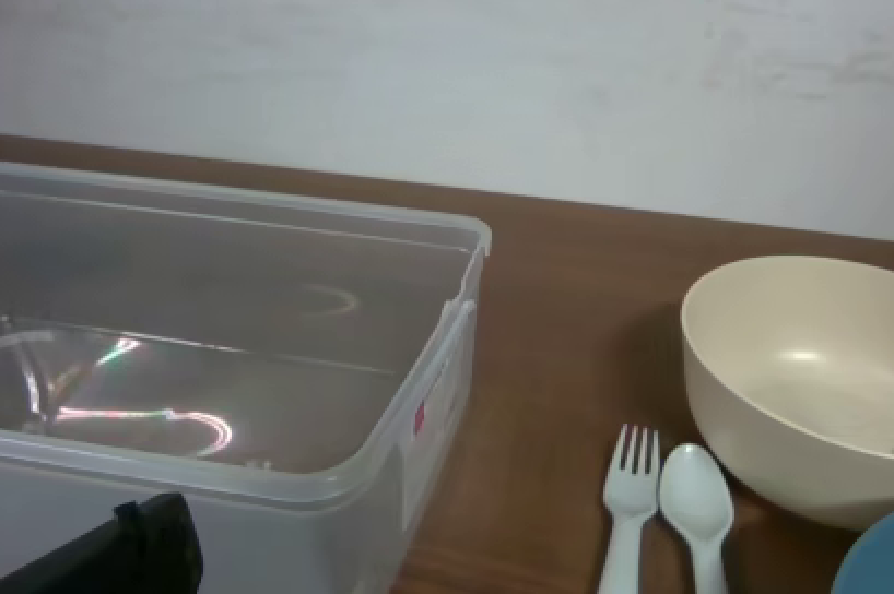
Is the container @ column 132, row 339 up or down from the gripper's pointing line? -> down
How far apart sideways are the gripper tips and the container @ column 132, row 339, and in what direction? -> left 24.3 cm
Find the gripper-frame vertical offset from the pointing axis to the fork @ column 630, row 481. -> down 15.4 cm
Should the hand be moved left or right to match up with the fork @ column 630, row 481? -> right
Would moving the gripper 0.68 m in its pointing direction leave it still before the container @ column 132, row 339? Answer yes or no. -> no
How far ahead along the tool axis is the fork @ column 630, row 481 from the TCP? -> 18.8 cm
